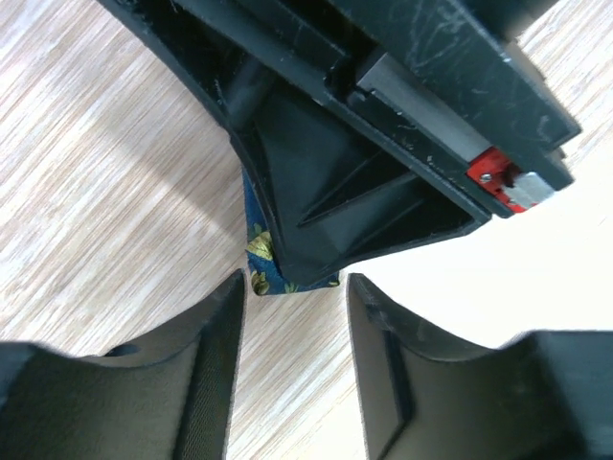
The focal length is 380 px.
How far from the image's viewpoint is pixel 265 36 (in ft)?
0.20

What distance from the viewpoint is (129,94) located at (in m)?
0.15

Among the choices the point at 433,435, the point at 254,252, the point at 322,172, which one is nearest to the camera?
the point at 433,435

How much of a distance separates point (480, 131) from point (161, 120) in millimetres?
131

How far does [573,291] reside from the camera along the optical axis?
0.589 feet

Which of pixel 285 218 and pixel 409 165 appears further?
pixel 285 218

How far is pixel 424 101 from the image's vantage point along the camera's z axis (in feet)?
0.22

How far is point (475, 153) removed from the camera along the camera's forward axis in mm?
74

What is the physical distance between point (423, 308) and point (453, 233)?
0.289ft

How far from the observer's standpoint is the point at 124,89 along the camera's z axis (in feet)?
0.50

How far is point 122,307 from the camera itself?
0.531 ft

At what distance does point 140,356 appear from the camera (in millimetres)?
70

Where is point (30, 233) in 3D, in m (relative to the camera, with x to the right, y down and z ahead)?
(-0.116, 0.001, 0.155)

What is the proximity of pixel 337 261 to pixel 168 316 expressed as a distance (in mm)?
83

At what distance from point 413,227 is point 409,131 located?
41 millimetres

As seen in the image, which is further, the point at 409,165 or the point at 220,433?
the point at 220,433

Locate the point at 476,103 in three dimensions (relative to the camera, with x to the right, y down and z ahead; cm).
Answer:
(2.7, -2.1, 6.0)

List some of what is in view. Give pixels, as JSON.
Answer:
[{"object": "tie", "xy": [257, 264]}]
